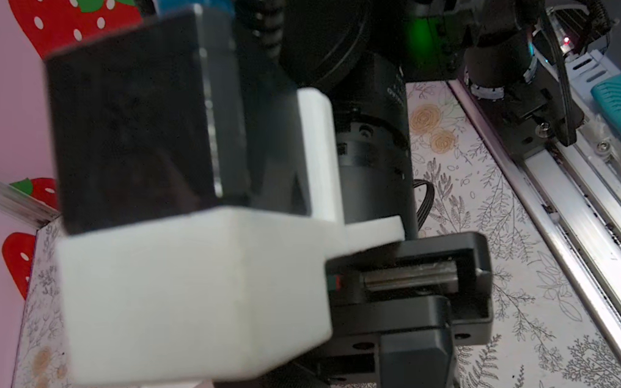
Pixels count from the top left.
I want to know how far the surface at (455, 225) is from the surface at (403, 384).
roughly 303 millimeters
I want to know how far the surface at (609, 294) is from the surface at (349, 33).
roughly 294 millimeters
I want to know how far the surface at (486, 143) is from the surface at (365, 32).
roughly 312 millimeters
What's the camera depth reading for the surface at (568, 29)?
roughly 431 millimeters
Who is nearer to the camera, the surface at (403, 384) or the surface at (455, 225)?
the surface at (403, 384)
Range to the surface at (349, 33)?
roughly 143 millimeters
what is distance of the surface at (365, 32) to the camera
roughly 148 millimeters
What's the distance from my viewpoint to the surface at (486, 143)?
roughly 416 millimeters
